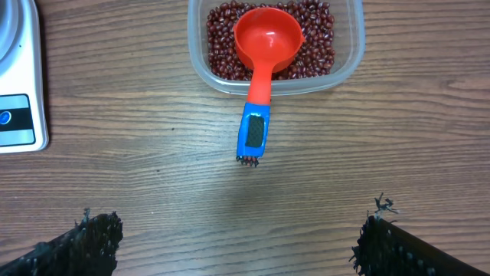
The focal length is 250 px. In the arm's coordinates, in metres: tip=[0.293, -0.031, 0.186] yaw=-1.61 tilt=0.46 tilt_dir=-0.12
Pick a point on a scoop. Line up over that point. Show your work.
Scoop: pixel (269, 38)
Spot straight below the gripper: (237, 171)
Error right in the picture ≈ 0.032 m
Error up in the picture ≈ 0.143 m
Picture right, in the arm's axes = (cos(yaw), sin(yaw)) = (cos(-1.61), sin(-1.61)) = (-0.039, -0.999)
Picture up, in the arm's axes = (-sin(yaw), cos(yaw)) = (0.999, -0.039)
Move = error right · picture right + error up · picture up = 0.032 · (-0.039, -0.999) + 0.143 · (0.999, -0.039) = (0.142, -0.038) m
Target = tip + move = (0.293, -0.031) + (0.142, -0.038) = (0.435, -0.069) m
Distance to move = √(0.142² + (-0.038)²) = 0.147 m
Lined up already (within 0.02 m)? 0.147 ≥ 0.02, so no
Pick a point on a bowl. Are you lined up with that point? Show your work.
Bowl: pixel (351, 57)
Spot straight below the gripper: (237, 171)
Error right in the picture ≈ 0.104 m
Error up in the picture ≈ 0.113 m
Picture right, in the arm's axes = (cos(yaw), sin(yaw)) = (cos(-1.61), sin(-1.61)) = (-0.039, -0.999)
Picture up, in the arm's axes = (-sin(yaw), cos(yaw)) = (0.999, -0.039)
Move = error right · picture right + error up · picture up = 0.104 · (-0.039, -0.999) + 0.113 · (0.999, -0.039) = (0.109, -0.108) m
Target = tip + move = (0.293, -0.031) + (0.109, -0.108) = (0.402, -0.139) m
Distance to move = √(0.109² + (-0.108)²) = 0.153 m
Lined up (within 0.02 m)? 0.153 ≥ 0.02, so no
